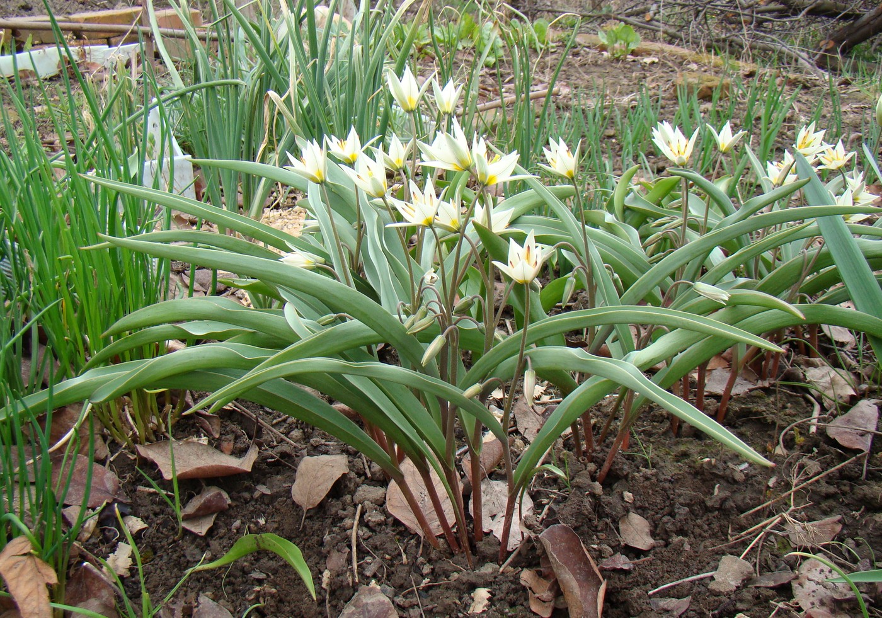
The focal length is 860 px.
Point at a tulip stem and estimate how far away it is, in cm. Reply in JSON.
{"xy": [507, 423], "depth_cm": 43.5}
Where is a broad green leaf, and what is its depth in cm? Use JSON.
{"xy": [266, 545], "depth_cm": 47.0}
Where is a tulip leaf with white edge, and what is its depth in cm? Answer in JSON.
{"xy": [293, 282], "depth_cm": 43.0}
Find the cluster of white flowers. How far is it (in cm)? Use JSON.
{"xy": [434, 158], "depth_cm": 44.3}
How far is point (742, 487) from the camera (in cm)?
53.6
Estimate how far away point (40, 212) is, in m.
0.51
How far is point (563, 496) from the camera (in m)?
0.53
